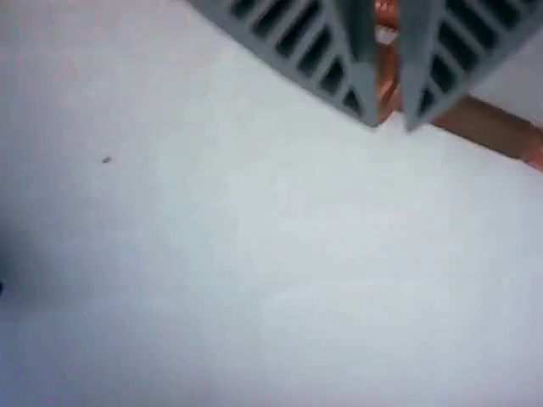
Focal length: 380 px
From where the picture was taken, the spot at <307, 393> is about 17 centimetres away.
